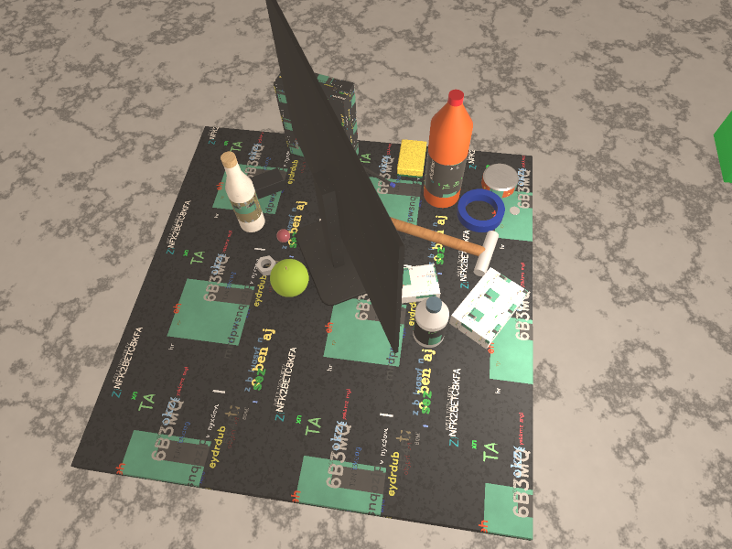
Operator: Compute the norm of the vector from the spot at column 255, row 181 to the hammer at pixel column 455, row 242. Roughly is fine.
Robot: About 0.5 meters.
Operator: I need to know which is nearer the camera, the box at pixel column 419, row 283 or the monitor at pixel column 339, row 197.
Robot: The monitor.
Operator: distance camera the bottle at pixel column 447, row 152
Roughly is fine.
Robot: About 1.1 meters.
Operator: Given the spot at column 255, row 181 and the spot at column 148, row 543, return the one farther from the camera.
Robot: The spot at column 148, row 543.
